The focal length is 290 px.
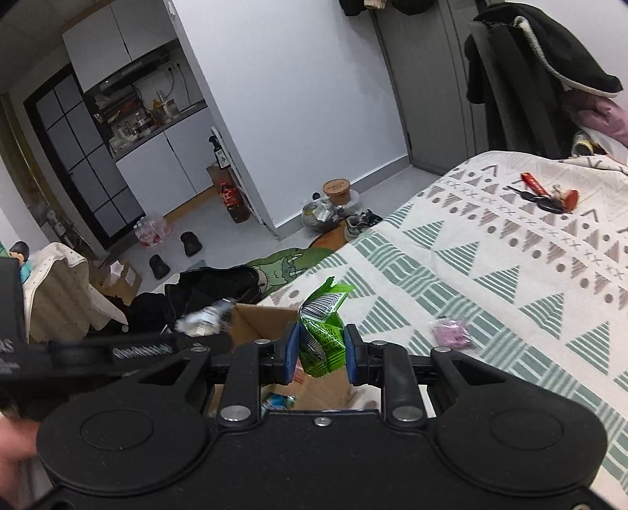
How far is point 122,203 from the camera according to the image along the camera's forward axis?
247.9 cm

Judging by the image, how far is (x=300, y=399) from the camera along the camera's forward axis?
0.233 m

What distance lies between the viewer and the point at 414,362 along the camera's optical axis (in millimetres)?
88

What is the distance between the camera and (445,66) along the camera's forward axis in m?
1.051

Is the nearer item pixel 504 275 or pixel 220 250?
pixel 504 275

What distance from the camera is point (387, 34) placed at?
1.189 metres

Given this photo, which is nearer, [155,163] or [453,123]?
[453,123]

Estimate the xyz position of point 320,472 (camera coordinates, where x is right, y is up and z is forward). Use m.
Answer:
(0.000, -0.037, 0.041)

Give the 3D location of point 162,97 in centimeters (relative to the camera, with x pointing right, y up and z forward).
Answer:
(-154.4, 156.1, 222.3)

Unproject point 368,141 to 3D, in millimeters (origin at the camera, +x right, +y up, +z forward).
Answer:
(259, 652, 1532)

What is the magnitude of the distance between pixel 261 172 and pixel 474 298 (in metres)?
1.200

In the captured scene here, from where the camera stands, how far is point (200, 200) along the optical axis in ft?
7.823

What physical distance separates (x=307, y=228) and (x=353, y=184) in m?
0.360

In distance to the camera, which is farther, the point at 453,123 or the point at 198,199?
the point at 198,199

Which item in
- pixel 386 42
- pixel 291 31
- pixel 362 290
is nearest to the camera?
pixel 362 290

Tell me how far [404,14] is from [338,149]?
2.703 feet

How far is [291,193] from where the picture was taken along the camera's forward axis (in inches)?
57.90

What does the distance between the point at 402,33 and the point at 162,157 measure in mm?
2019

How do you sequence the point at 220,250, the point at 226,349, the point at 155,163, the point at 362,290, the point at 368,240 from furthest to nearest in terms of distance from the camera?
the point at 155,163, the point at 220,250, the point at 368,240, the point at 362,290, the point at 226,349

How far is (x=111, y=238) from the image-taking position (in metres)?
2.567

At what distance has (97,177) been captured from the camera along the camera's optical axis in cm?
222.3

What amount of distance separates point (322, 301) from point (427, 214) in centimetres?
43.3

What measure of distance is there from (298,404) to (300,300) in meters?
0.247
